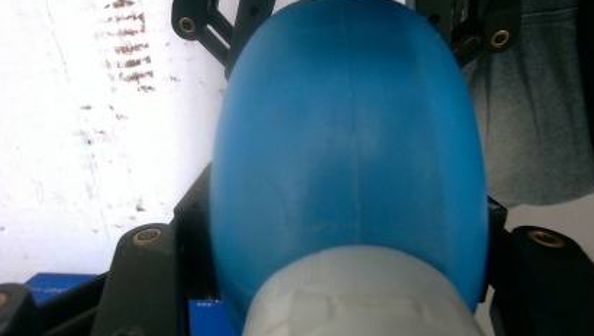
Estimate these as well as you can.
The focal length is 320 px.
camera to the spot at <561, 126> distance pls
Maybe 13.7 inches.

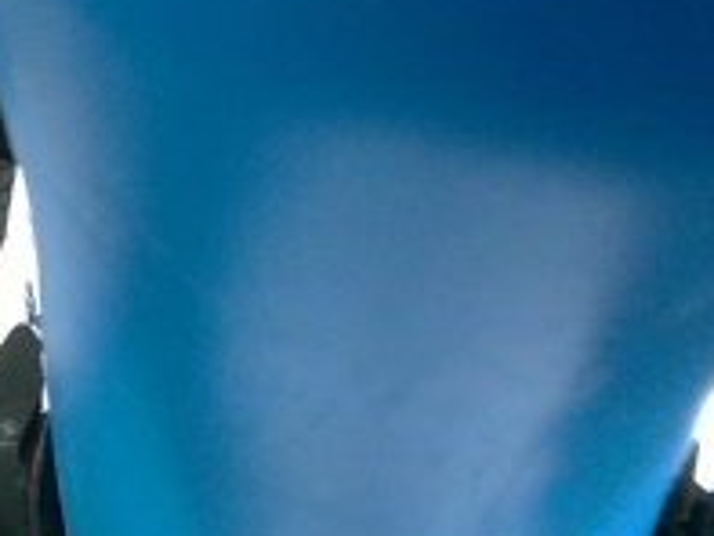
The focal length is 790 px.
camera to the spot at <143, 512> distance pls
Maybe 2.5 inches.

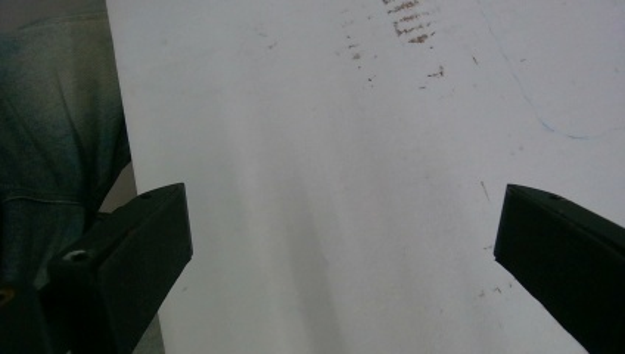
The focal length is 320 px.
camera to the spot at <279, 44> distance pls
Maybe 10.0 inches.

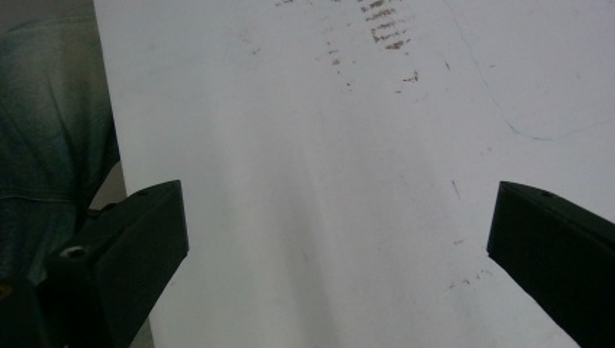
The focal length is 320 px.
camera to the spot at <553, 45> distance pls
Maybe 10.7 inches.

